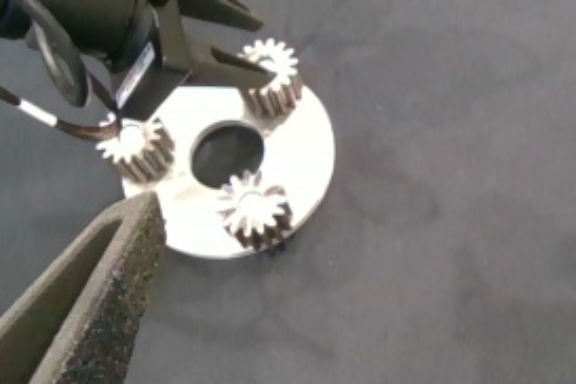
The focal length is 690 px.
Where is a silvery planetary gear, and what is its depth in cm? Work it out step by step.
Location: (140, 150)
Opposite edges: (120, 169), (165, 131)
Size in the image = √((165 − 120)² + (169 − 131)²) = 59 px
Actual size ≈ 3.6 cm
Distance = focal length × actual size / size in the image = 690 × 3.6 / 59 = 42.1 cm
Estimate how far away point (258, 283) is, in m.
0.413
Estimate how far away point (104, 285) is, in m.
0.099
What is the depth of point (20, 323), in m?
0.090
